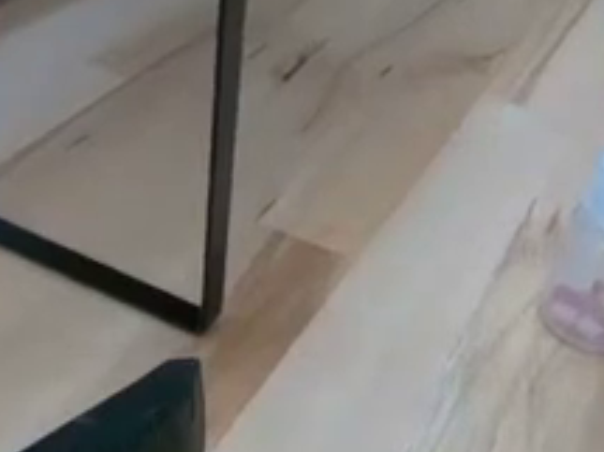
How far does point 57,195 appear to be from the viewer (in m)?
0.325

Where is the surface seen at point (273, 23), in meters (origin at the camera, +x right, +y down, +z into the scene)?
(-0.014, -0.102, 0.461)

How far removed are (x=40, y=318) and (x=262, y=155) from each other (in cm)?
12.0

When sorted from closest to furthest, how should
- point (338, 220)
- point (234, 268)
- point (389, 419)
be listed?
point (389, 419), point (234, 268), point (338, 220)

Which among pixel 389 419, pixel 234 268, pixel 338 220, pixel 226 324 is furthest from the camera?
pixel 338 220

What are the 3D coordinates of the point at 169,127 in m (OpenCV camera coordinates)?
(-0.053, -0.039, 0.370)

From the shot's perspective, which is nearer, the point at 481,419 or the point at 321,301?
the point at 481,419

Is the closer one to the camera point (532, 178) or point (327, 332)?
point (327, 332)

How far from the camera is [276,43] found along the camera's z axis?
44.4 cm

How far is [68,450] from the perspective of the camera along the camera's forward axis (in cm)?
8.0

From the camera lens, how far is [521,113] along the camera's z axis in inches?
16.41

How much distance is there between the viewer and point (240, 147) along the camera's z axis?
365mm

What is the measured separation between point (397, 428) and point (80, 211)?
136 mm

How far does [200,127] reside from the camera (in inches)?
14.69

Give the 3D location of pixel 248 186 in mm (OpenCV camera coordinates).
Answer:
(-20, -15, 344)

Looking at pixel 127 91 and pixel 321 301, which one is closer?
pixel 321 301

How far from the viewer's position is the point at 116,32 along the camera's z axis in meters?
0.430

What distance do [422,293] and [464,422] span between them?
5.6 centimetres

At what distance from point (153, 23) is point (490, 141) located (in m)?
0.172

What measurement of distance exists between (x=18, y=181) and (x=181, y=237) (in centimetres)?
6.5

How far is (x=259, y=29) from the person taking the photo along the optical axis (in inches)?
17.83

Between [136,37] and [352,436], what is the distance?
9.73 inches

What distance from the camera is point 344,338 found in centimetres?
28.5
